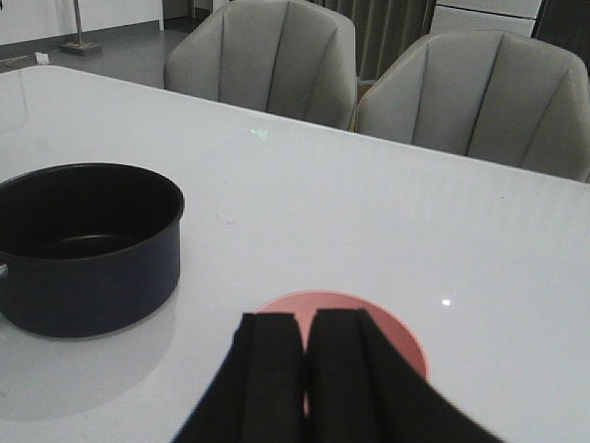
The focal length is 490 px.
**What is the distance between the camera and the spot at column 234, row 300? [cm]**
The depth is 46.8 cm.

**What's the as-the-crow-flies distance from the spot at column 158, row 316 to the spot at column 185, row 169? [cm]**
It's about 31.1 cm.

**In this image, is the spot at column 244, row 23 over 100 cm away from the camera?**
Yes

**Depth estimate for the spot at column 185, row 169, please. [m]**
Close to 0.706 m.

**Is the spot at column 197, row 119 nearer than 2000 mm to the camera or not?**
Yes

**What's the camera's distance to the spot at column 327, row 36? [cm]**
That's 112.1 cm.

